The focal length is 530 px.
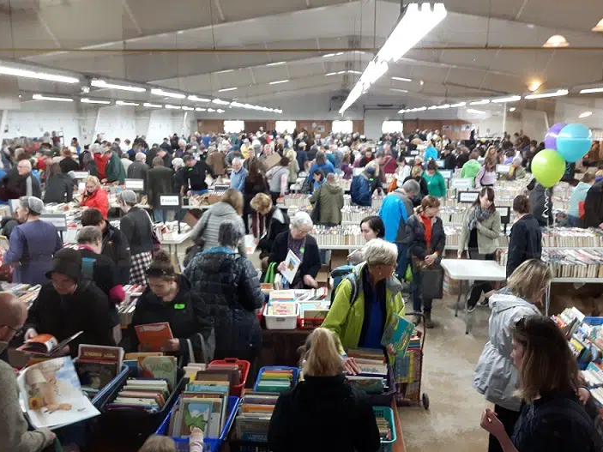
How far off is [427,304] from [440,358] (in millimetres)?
968

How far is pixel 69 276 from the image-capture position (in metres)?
3.37

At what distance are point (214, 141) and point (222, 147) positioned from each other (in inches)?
8.0

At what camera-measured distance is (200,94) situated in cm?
776

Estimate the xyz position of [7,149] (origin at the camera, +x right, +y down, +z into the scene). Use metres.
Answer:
(-1.69, -0.44, 3.01)

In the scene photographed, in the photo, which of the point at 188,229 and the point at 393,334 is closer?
the point at 393,334

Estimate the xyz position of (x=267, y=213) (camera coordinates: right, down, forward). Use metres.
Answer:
(-0.40, -0.15, 6.16)

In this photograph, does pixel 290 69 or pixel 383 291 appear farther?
pixel 290 69

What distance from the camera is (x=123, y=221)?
455 cm

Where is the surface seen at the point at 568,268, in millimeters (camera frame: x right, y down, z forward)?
(3073, 495, 6135)

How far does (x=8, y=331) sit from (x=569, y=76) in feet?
20.5

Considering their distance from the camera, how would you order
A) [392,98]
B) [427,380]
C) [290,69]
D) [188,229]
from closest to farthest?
1. [427,380]
2. [188,229]
3. [290,69]
4. [392,98]

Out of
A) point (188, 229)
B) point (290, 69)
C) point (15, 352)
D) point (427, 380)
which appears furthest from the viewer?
point (290, 69)

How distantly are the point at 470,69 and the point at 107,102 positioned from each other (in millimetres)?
5590

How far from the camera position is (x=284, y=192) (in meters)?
9.92

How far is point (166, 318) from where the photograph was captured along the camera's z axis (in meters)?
3.75

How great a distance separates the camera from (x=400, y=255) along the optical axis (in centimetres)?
640

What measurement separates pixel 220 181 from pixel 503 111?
458cm

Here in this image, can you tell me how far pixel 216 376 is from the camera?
10.7ft

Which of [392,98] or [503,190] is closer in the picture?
[503,190]

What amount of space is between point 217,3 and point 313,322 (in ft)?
9.40

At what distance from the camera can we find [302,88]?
1097 centimetres

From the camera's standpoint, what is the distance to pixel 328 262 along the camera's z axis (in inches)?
292
